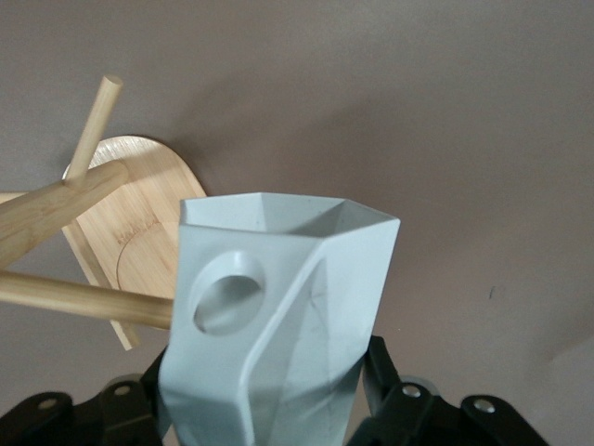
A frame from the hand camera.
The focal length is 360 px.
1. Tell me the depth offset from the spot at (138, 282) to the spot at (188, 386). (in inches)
Approximately -10.5in
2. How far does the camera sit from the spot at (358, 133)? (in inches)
Approximately 15.7in
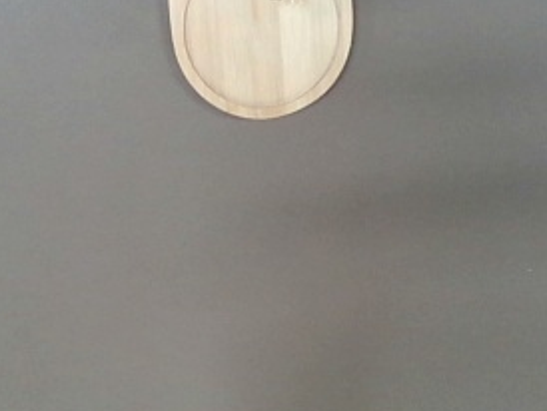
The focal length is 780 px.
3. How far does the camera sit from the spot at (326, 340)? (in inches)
Approximately 26.4in
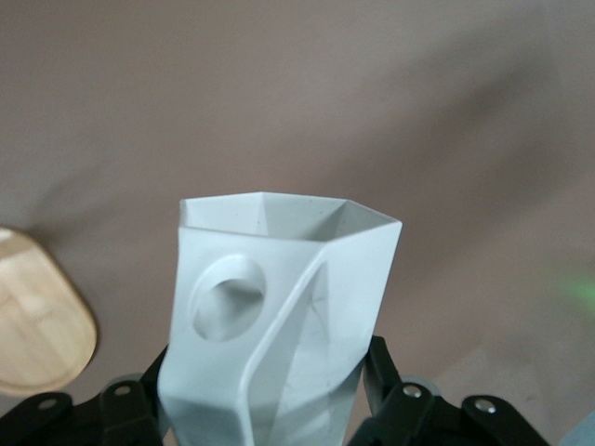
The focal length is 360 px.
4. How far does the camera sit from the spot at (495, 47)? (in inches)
Approximately 23.7in
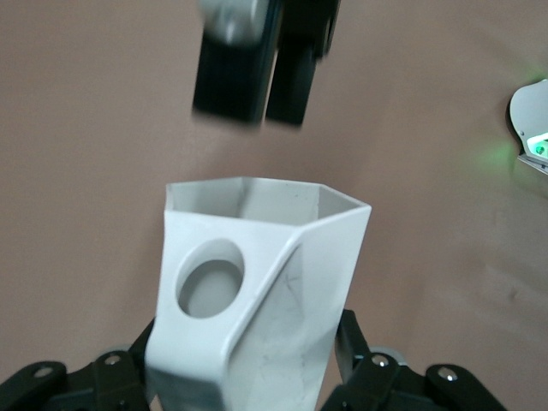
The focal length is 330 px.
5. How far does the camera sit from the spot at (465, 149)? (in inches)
Approximately 25.4in
